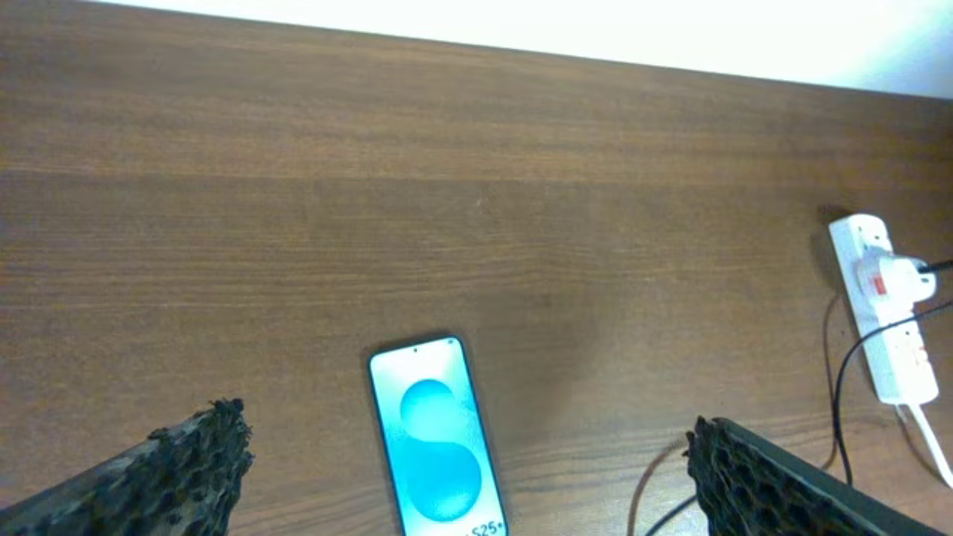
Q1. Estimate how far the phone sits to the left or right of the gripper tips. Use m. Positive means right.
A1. -0.037

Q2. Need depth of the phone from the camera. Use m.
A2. 0.366

